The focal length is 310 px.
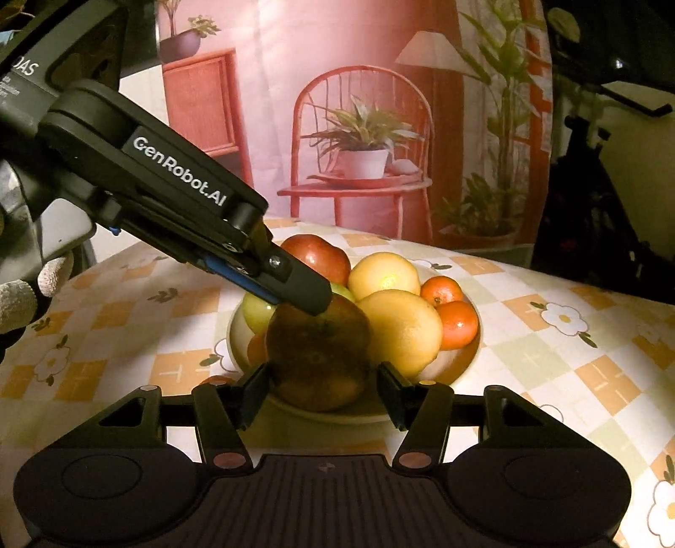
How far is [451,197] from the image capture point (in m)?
0.93

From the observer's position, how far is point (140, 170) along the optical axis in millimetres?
72

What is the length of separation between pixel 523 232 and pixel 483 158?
1.161ft

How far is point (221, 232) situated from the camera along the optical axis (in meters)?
0.09

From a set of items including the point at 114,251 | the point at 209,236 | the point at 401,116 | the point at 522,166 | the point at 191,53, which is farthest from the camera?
the point at 114,251

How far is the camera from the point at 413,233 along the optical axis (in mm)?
981

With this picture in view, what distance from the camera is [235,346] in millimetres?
229

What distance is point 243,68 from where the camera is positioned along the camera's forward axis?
25.76 inches

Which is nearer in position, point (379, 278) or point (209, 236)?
point (209, 236)

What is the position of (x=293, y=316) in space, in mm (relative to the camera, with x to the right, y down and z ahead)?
(-13, 10, 142)

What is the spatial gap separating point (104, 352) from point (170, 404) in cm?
24.8

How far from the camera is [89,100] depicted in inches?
2.29

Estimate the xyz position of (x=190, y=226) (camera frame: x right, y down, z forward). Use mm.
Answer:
(-43, -22, 95)

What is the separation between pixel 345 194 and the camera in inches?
34.99

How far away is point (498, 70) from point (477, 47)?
0.343ft

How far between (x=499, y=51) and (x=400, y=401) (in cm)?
112.9

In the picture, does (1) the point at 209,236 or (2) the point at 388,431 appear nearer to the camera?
(1) the point at 209,236

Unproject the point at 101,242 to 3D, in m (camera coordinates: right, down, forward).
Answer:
(-0.973, -0.231, 1.123)

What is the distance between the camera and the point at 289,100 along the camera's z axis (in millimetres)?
723

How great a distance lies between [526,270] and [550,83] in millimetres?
977

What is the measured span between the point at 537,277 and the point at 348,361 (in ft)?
1.05

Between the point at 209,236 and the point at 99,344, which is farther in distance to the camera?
the point at 99,344

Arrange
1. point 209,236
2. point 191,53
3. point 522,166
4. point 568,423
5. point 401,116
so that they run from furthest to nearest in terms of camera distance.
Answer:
point 522,166
point 401,116
point 191,53
point 568,423
point 209,236
